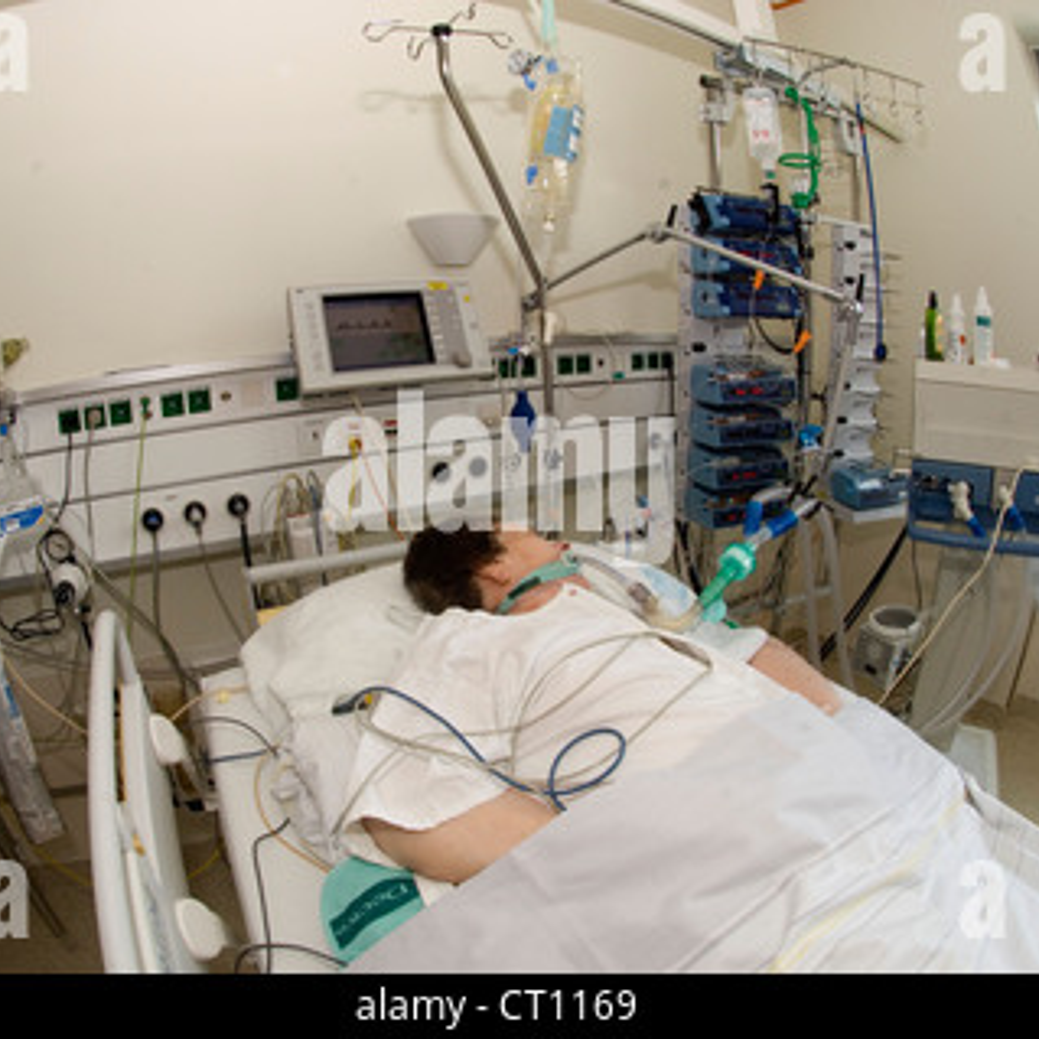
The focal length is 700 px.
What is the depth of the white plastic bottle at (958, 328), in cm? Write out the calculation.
Edges: (954, 293), (959, 363)
True size ≈ 18.2 cm
Size in pixels = √((959 - 954)² + (363 - 293)²) = 70 px
Depth = focal length · true size / size in pixels = 700 · 18.2 / 70 = 182.0 cm
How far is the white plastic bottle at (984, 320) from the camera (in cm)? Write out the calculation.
Edges: (983, 287), (982, 364)
True size ≈ 19.8 cm
Size in pixels = √((983 - 982)² + (364 - 287)²) = 77 px
Depth = focal length · true size / size in pixels = 700 · 19.8 / 77 = 180.0 cm
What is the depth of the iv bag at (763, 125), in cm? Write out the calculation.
Edges: (756, 86), (768, 175)
True size ≈ 26.4 cm
Size in pixels = √((768 - 756)² + (175 - 86)²) = 90 px
Depth = focal length · true size / size in pixels = 700 · 26.4 / 90 = 205.3 cm
